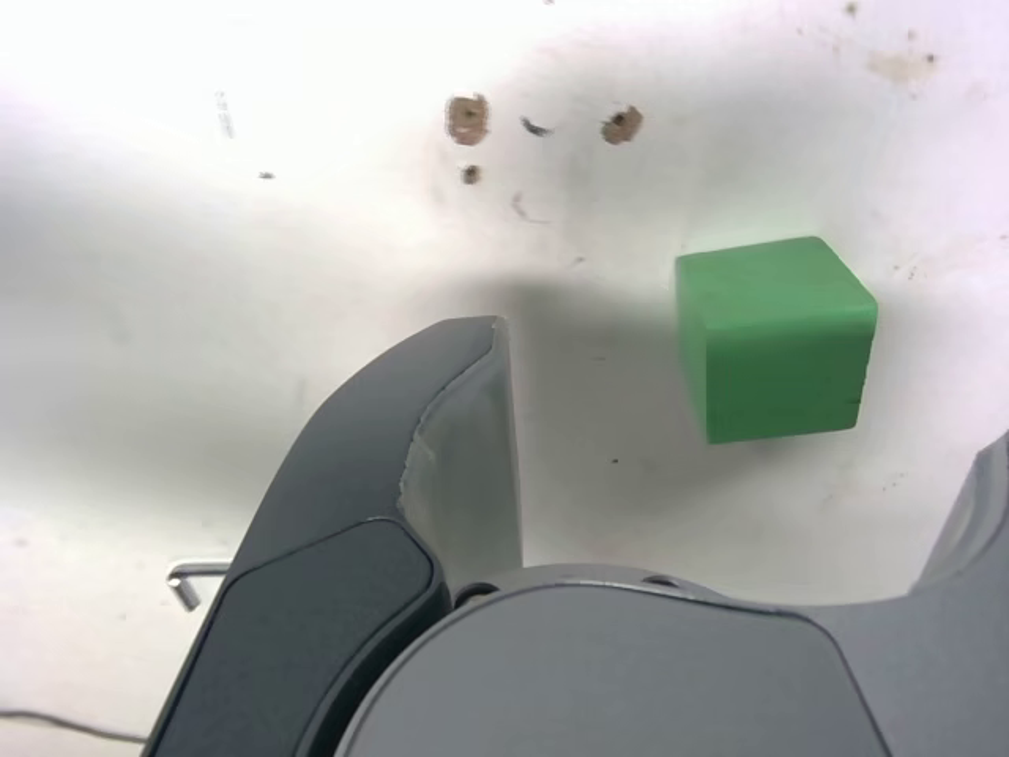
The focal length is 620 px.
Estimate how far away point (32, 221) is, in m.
0.18
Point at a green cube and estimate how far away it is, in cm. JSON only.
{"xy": [774, 338], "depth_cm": 15.0}
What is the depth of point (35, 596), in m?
0.30
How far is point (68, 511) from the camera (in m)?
0.26
